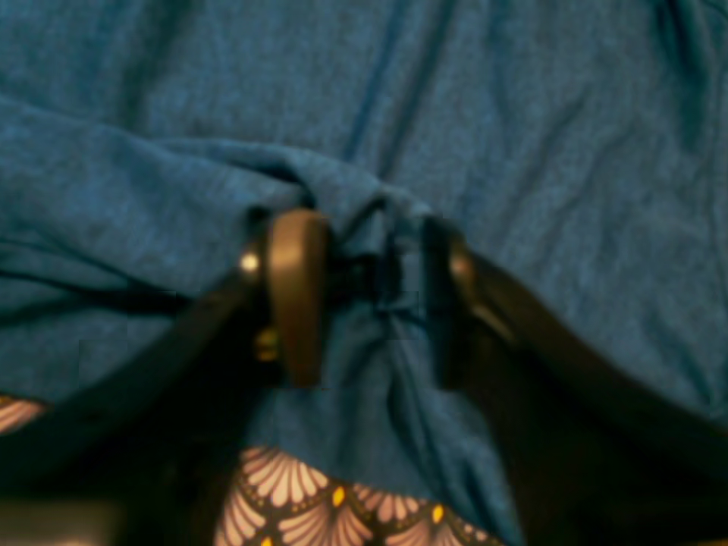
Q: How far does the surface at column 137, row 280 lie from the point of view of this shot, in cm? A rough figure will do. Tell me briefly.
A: The surface at column 137, row 280 appears at a camera distance of 11 cm.
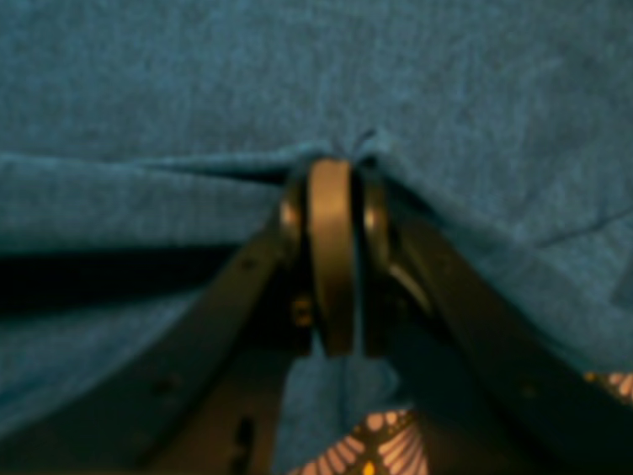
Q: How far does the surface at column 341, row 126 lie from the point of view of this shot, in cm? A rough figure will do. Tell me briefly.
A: The surface at column 341, row 126 appears at a camera distance of 16 cm.
